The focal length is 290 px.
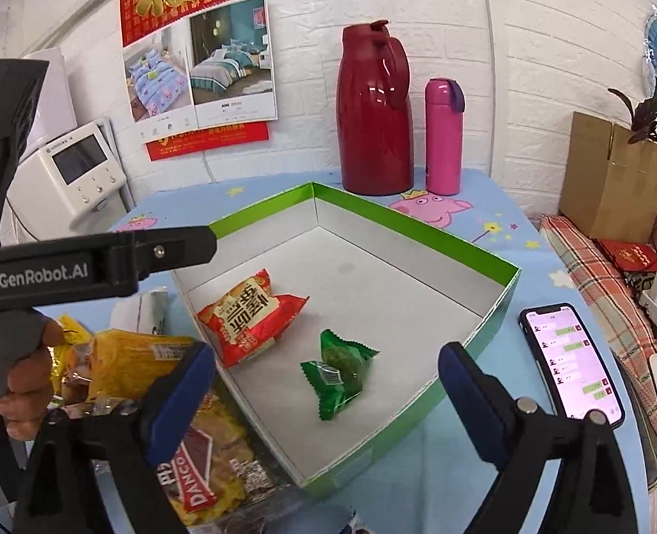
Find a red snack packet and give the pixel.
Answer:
(252, 318)

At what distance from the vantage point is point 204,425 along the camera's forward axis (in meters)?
0.14

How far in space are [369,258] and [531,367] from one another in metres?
0.21

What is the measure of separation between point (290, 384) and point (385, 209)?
191 mm

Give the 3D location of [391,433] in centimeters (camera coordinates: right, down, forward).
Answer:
(3.5, 9.2, 13.9)

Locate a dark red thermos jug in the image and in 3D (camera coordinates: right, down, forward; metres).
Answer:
(373, 113), at (0.073, -0.243, 0.416)

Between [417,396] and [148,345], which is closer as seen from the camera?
[417,396]

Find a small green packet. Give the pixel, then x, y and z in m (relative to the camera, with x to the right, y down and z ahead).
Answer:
(338, 375), at (0.007, 0.072, 0.185)

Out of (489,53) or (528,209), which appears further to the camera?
(528,209)

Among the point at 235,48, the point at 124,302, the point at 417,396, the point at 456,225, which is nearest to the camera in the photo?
the point at 417,396

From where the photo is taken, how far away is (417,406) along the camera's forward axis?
0.14 m

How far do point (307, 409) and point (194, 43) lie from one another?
69.2 centimetres

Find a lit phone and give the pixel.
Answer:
(571, 361)

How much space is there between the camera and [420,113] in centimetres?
50.8

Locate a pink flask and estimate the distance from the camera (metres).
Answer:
(443, 137), 0.408 metres

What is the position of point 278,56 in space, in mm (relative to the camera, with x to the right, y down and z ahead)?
(-99, -424, 473)

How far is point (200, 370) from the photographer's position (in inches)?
3.70

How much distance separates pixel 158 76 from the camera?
48.8 cm

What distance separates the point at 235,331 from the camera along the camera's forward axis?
8.94 inches

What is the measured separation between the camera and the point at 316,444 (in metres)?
0.17

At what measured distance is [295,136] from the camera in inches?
22.75

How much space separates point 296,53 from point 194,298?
1.625ft
